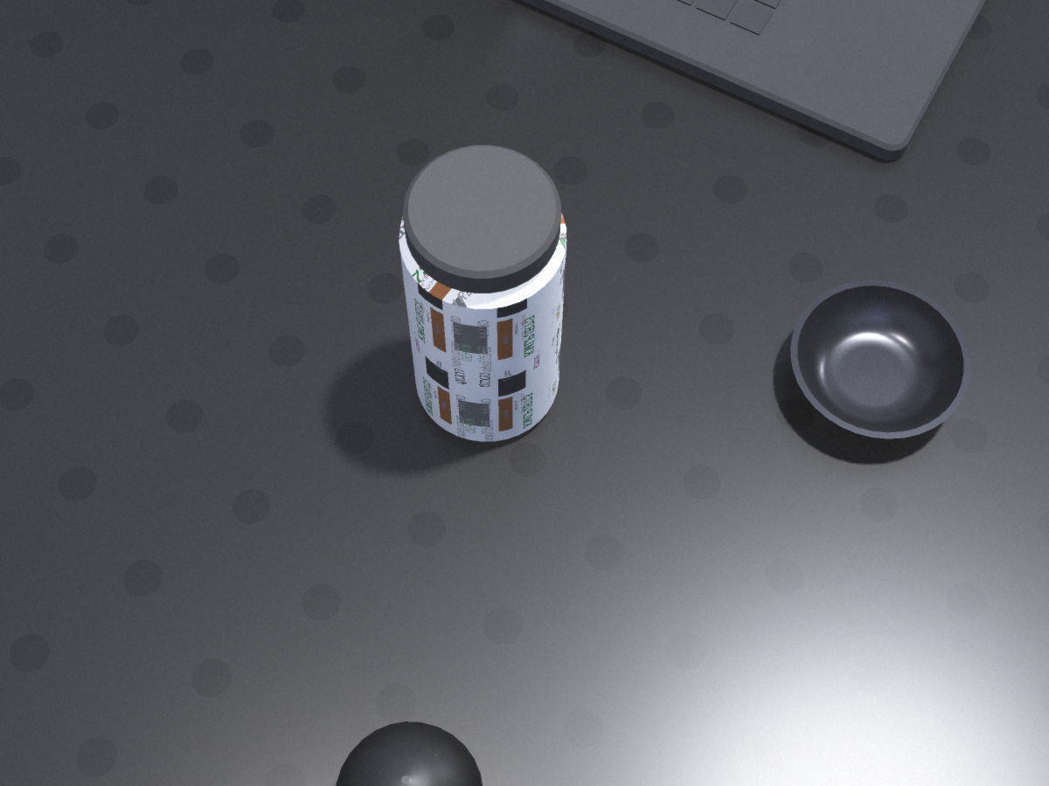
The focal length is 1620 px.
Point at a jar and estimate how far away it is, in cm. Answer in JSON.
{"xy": [484, 290], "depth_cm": 59.7}
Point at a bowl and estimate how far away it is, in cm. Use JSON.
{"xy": [880, 359], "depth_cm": 73.2}
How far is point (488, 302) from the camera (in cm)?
60.3
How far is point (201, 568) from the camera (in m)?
0.689
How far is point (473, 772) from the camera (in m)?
0.611
